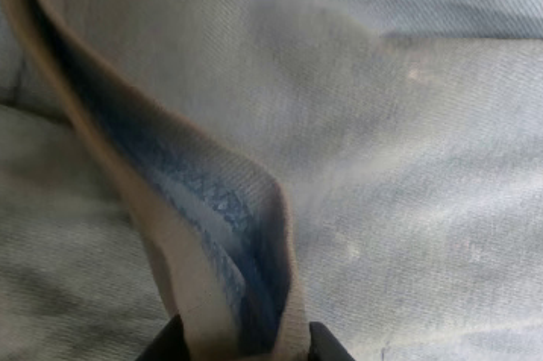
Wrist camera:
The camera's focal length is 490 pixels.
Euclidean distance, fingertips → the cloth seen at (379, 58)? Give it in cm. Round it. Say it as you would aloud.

seven centimetres

